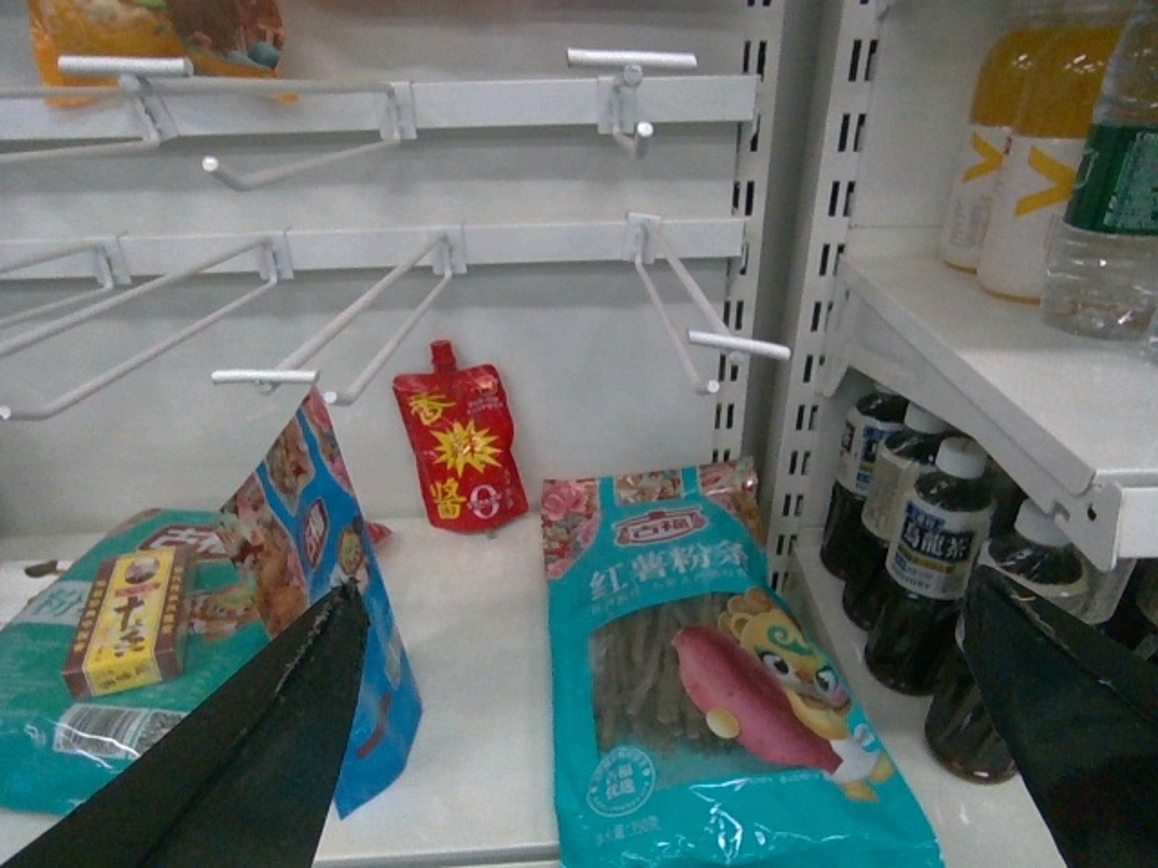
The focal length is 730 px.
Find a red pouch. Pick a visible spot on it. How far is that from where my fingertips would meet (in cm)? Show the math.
Where the fingertips would meet: at (658, 616), depth ≈ 10.0 cm
Red pouch: at (460, 445), depth ≈ 64.3 cm
Forward = object depth - fingertip depth = 64.3 - 10.0 = 54.3 cm
Right of the fingertips ≈ -12.7 cm
Down from the fingertips ≈ -2.9 cm
Distance = √(forward² + right² + down²) = √(54.3² + (-12.7)² + (-2.9)²) = 55.8 cm
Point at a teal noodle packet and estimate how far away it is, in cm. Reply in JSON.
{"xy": [717, 686], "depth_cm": 44.5}
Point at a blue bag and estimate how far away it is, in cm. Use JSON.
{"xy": [382, 673], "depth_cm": 44.2}
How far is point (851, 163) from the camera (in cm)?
56.2
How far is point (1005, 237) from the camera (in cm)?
46.8
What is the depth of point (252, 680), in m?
0.08
